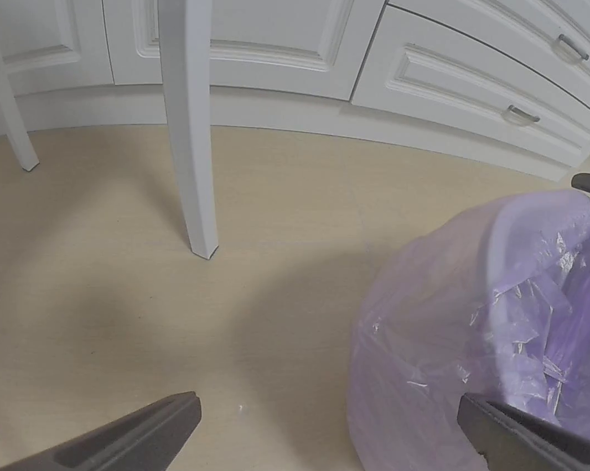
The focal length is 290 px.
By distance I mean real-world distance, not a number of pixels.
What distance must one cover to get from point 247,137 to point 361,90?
0.219 m

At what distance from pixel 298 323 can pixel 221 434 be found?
5.75 inches

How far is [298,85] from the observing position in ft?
1.504

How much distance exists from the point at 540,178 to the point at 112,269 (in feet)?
3.491

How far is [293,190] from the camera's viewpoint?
1.477 feet

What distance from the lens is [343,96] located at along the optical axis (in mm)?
480

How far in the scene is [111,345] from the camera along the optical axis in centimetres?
27.0

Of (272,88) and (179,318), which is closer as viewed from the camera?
(179,318)

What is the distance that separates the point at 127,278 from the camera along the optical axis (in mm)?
318

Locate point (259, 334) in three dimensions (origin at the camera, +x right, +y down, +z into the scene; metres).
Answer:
(-0.040, 0.109, 0.307)

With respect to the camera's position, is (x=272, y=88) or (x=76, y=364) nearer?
(x=76, y=364)

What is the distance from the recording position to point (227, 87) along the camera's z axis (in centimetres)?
45.3

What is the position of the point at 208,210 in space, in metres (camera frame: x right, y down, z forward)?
(-0.091, -0.027, 0.298)

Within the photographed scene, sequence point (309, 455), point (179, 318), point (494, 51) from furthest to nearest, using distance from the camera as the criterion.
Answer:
point (494, 51) → point (179, 318) → point (309, 455)

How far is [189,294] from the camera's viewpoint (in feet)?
1.054

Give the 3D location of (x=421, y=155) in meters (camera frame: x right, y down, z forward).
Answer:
(0.277, -0.184, 0.590)

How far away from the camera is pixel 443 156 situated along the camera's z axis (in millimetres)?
609

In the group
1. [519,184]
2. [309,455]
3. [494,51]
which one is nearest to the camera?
[309,455]

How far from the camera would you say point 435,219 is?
0.473 meters

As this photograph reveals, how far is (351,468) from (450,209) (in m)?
0.463

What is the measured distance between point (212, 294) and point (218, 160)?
0.239 meters

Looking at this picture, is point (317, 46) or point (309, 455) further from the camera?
point (317, 46)

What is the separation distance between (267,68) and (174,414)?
476 millimetres
